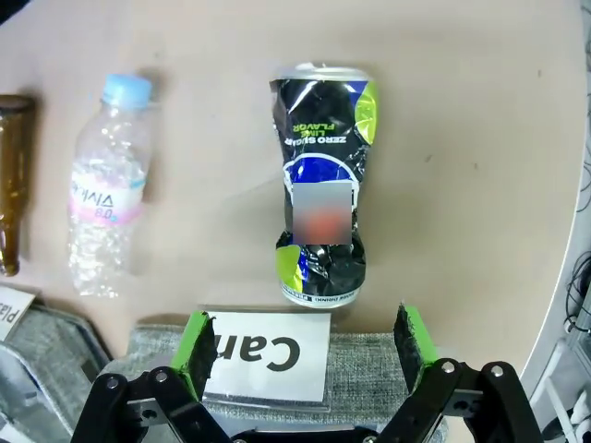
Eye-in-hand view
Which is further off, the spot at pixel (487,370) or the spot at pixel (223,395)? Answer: The spot at pixel (223,395)
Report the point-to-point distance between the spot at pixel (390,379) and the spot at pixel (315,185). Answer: 5.7 in
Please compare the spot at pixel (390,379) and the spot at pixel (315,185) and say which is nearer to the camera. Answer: The spot at pixel (315,185)
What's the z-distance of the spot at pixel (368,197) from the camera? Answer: 8.6 in
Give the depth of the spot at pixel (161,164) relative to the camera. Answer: 9.1 in
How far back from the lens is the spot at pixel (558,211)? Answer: 7.7 in
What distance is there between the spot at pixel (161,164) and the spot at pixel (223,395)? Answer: 6.7 in
